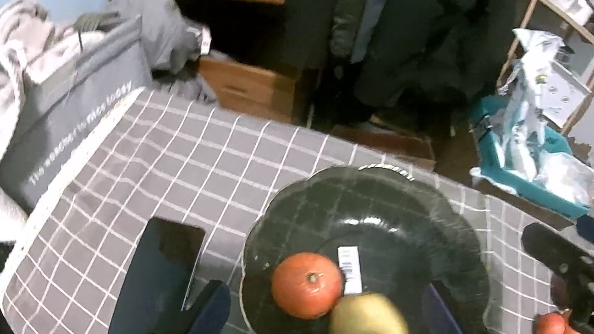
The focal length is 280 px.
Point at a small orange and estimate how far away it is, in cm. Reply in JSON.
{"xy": [307, 281], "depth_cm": 23.0}
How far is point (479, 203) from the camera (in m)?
0.35
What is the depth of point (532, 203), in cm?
48.5
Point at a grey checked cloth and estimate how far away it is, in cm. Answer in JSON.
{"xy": [193, 163], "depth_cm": 32.6}
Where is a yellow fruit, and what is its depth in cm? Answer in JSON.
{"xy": [368, 330], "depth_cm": 19.9}
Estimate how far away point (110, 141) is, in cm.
30.4
